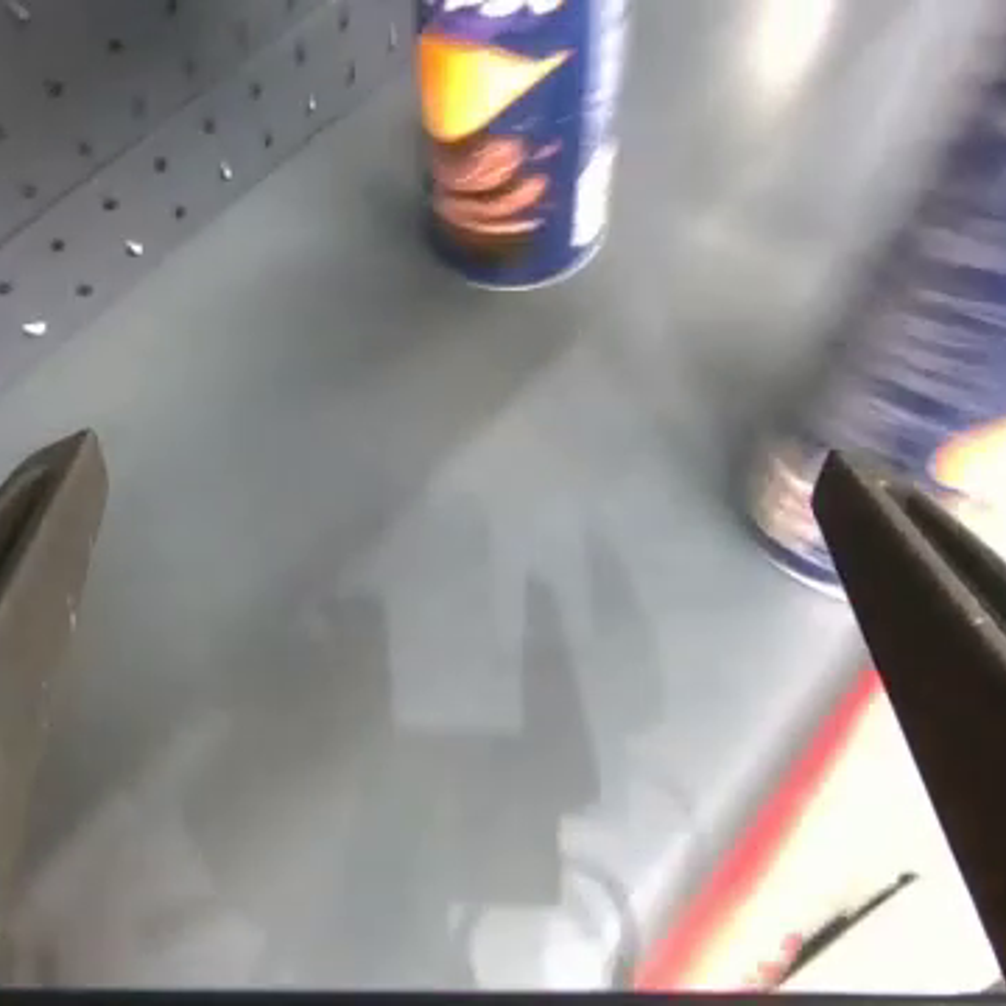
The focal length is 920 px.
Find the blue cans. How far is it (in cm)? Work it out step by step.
Pixel: (518, 138)
Opposite edges: (426, 145), (610, 145)
Span in the image = 610 − 426 = 184 px
Actual span ≈ 6.1 cm
Depth = focal length × actual span ÷ span in the image = 920 × 6.1 ÷ 184 = 30.5 cm
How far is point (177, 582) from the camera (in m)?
0.32
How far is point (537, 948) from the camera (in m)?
0.24
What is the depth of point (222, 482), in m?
0.34
